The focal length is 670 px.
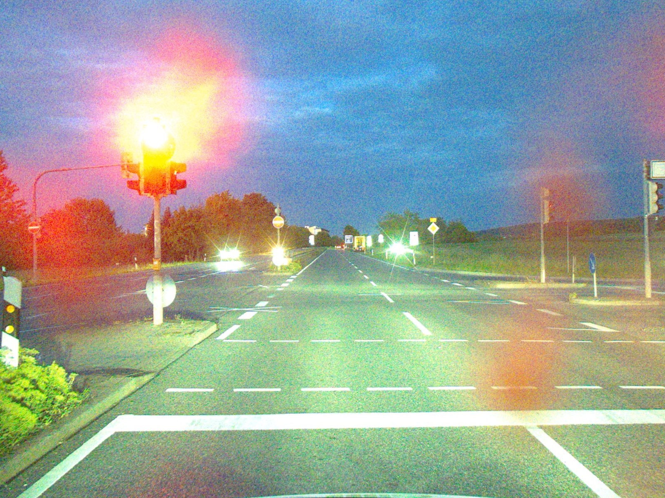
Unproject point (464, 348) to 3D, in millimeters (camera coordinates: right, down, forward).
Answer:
(1988, 1436, 10087)

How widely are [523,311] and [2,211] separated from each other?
32.3m

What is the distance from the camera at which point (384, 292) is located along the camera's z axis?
2262 centimetres

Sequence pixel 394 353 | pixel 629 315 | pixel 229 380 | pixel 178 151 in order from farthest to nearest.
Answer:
1. pixel 629 315
2. pixel 178 151
3. pixel 394 353
4. pixel 229 380

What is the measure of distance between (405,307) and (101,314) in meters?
7.41

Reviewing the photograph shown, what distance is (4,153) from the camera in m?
40.7

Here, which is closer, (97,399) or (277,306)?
(97,399)

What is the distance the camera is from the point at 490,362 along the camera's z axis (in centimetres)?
896

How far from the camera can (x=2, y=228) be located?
3931cm

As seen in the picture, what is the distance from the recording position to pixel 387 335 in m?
11.7

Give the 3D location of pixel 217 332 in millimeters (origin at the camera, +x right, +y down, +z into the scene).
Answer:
(-2038, 1412, 11979)

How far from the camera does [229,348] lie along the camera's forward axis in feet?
33.4

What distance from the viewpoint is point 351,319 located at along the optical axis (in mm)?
14218

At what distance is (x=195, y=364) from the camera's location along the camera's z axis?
8.76 metres

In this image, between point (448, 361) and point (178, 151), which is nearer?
point (448, 361)

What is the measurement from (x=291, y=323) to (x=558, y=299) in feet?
32.1

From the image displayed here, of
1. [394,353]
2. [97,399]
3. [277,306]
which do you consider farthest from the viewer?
[277,306]

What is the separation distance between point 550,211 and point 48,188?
25.9 metres

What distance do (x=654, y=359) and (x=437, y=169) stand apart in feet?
124

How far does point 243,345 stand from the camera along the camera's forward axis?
34.2 feet

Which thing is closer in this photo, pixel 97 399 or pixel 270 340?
pixel 97 399

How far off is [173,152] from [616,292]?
16784 mm

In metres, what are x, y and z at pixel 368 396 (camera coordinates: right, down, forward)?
(0.37, 1.45, 6.90)
